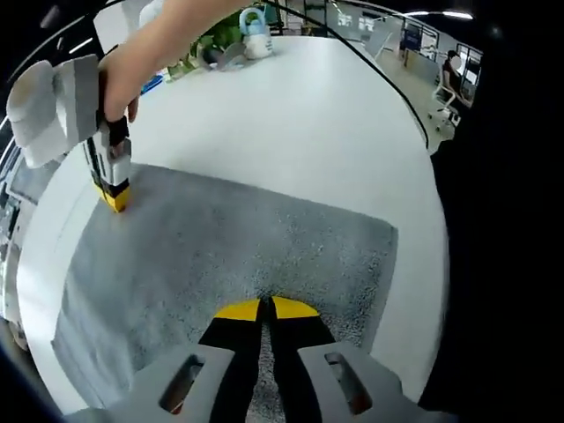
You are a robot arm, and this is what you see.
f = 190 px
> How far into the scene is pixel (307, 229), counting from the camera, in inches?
5.6
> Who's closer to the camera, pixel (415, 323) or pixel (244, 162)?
pixel (415, 323)
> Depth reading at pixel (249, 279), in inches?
5.0
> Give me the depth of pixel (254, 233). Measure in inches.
5.7
